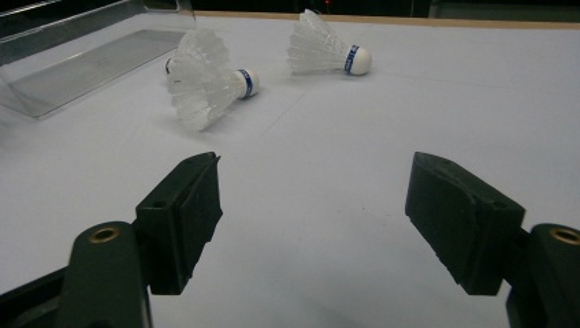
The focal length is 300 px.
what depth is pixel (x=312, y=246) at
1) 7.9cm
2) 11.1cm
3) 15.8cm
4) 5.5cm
3
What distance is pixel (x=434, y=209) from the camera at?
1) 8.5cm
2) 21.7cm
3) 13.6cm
1
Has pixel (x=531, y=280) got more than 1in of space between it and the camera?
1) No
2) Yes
2
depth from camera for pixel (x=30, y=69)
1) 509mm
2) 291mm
2
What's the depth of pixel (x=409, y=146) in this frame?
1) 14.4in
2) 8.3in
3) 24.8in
2
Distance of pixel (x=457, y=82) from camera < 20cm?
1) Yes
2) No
2
